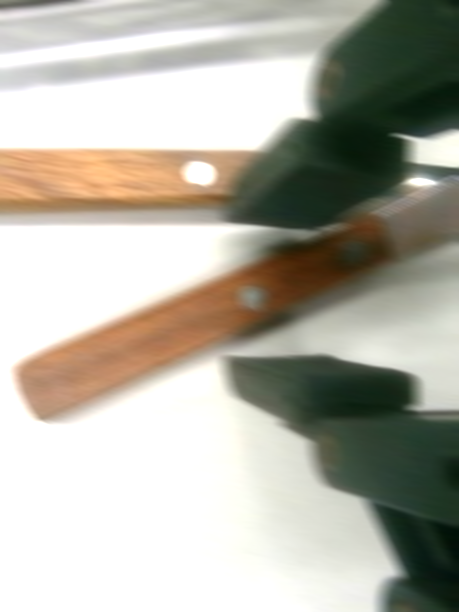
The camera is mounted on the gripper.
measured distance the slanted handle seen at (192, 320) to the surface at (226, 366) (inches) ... 0.7
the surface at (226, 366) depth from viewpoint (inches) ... 4.3
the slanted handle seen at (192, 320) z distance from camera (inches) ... 4.0
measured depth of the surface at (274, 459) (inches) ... 4.3
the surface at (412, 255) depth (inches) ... 4.6
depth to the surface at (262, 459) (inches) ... 4.3
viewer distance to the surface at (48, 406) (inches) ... 3.9
